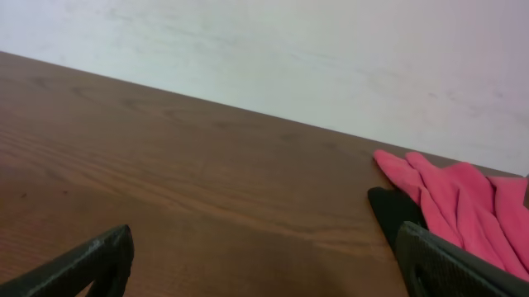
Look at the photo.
how far ahead along the gripper direction is the black garment located at [395, 209]
A: 0.249 metres
B: 0.395 metres
C: 0.156 metres
A
In which direction and by how much should the end effector translate sideways to align with the black garment located at [395, 209]?
A: 0.195 metres to the left
B: 0.195 metres to the right
B
